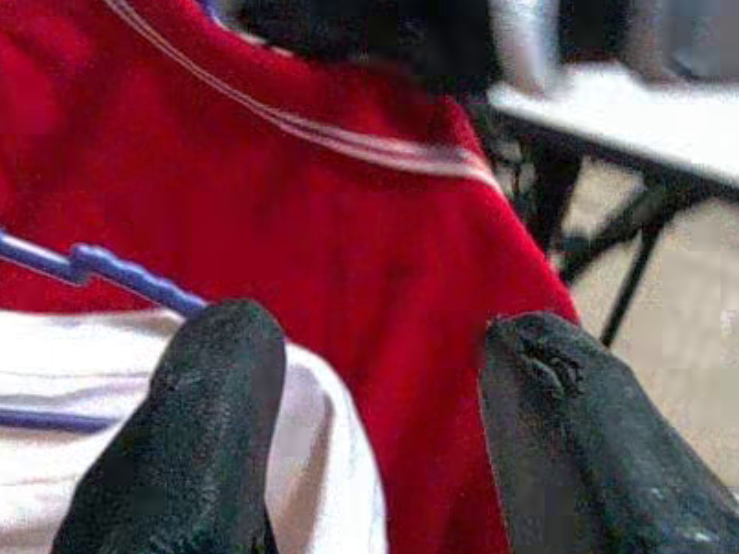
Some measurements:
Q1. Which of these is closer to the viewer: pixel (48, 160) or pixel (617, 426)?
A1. Pixel (617, 426).

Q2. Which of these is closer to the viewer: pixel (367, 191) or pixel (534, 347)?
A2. Pixel (534, 347).

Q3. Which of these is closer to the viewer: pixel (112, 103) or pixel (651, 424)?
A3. Pixel (651, 424).

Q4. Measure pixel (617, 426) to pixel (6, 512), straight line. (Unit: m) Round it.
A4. 0.18 m.

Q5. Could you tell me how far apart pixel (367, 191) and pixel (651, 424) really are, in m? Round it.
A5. 0.20 m.

